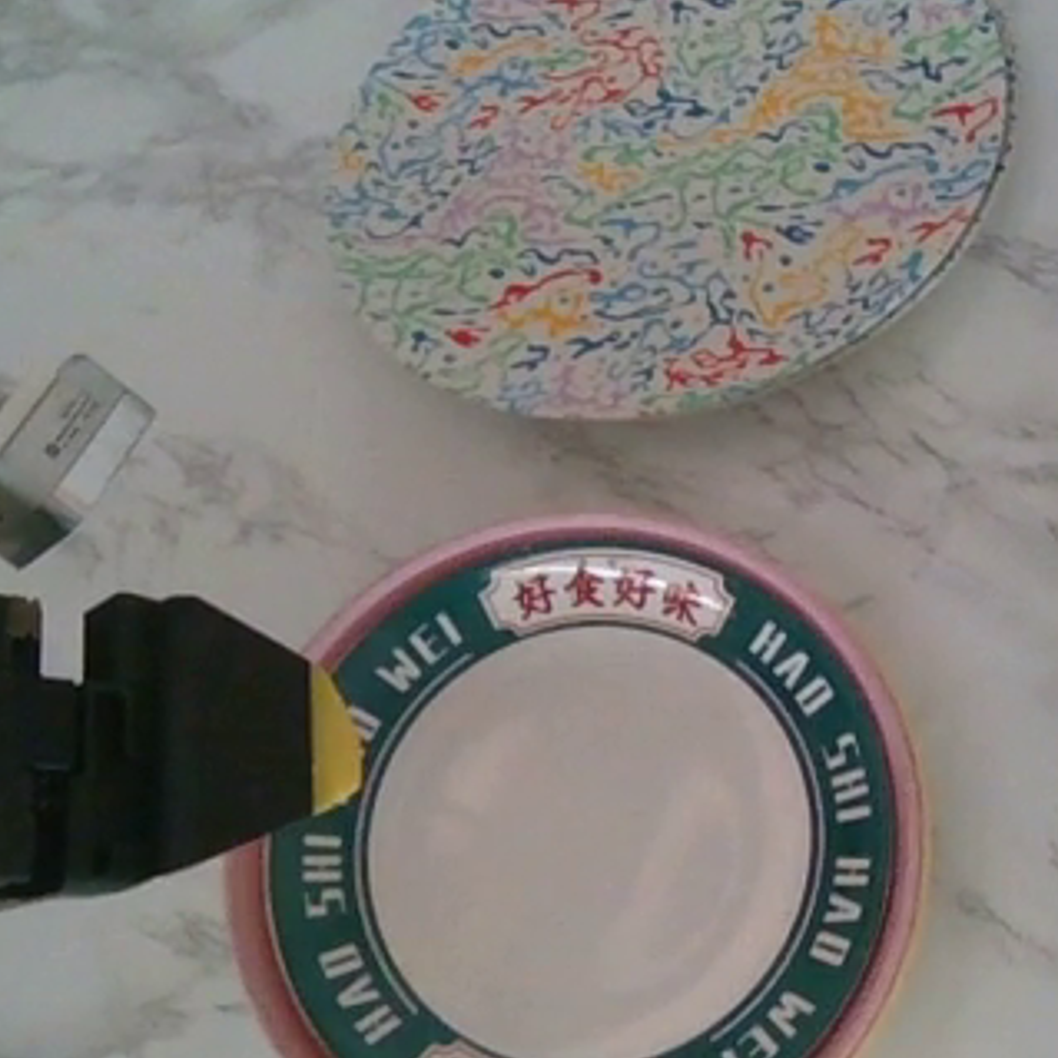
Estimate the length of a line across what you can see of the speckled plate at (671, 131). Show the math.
Real size ≈ 25.1 cm
Edges: (352, 288), (993, 8)
Size in the image = sqrt((993 - 352)^2 + (288 - 8)^2) = 699 px
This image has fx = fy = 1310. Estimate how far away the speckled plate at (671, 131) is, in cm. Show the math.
Distance from the camera = focal length * real size / size in the image = 1310 * 25.1 / 699 = 47.0 cm
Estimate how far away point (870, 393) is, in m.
0.439
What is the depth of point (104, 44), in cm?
61.7
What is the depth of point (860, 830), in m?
0.357
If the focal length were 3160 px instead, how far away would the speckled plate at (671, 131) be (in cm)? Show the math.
Distance from the camera = focal length * real size / size in the image = 3160 * 25.1 / 699 = 113.5 cm
